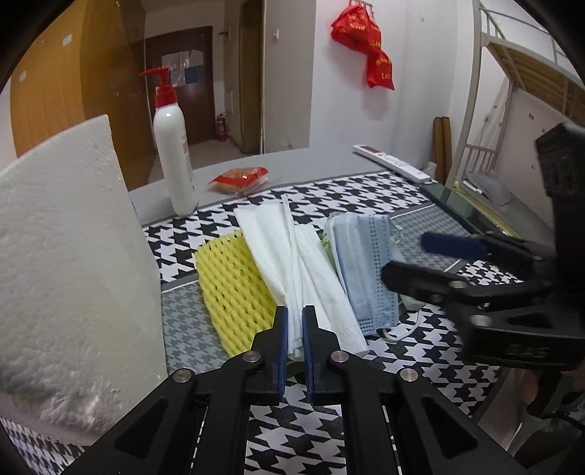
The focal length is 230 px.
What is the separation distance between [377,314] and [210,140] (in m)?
3.868

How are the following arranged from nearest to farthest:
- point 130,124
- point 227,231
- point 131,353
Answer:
1. point 131,353
2. point 227,231
3. point 130,124

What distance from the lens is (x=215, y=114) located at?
9.635ft

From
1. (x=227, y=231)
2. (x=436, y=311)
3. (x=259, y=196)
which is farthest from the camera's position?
(x=259, y=196)

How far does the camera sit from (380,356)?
5.81 inches

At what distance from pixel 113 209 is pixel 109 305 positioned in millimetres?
64

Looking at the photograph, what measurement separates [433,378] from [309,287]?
12.4cm

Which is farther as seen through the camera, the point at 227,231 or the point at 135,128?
the point at 135,128

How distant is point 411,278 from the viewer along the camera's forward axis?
4.25 inches

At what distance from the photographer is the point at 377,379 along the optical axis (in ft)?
0.223

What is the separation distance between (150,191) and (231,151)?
2.744m

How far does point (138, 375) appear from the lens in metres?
0.086

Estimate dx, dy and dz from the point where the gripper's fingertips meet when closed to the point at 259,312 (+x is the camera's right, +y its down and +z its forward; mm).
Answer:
(-23, 4, 14)

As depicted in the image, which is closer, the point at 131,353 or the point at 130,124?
the point at 131,353

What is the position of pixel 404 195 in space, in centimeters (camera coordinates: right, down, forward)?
(18.2, -9.7, 33.3)

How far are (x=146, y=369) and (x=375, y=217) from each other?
6.92 inches

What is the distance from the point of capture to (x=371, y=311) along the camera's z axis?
0.488ft

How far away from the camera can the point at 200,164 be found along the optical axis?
2387 millimetres

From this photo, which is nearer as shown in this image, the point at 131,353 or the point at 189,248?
the point at 131,353

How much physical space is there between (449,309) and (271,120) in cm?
192.8

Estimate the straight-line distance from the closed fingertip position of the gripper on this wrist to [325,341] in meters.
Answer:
0.043

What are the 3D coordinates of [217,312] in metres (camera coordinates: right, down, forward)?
(-0.054, 0.041, 0.149)

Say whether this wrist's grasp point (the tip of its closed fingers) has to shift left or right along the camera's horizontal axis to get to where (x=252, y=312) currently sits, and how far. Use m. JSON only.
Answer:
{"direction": "left", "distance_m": 0.028}

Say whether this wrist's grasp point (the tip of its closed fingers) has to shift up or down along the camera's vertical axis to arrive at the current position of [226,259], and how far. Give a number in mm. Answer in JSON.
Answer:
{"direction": "up", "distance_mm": 31}

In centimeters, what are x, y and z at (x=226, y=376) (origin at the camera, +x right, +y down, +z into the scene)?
(-2.3, 4.2, 6.7)

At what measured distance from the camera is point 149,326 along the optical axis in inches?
5.09

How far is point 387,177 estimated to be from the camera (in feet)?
1.257
